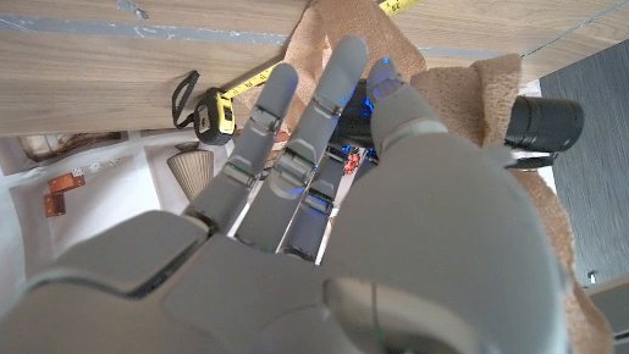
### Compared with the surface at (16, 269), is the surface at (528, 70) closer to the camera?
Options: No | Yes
No

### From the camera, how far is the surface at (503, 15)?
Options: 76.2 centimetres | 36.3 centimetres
36.3 centimetres

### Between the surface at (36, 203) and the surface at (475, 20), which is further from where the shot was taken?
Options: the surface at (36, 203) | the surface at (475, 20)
the surface at (36, 203)

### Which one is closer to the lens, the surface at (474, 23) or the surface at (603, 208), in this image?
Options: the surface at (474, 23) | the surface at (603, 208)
the surface at (474, 23)

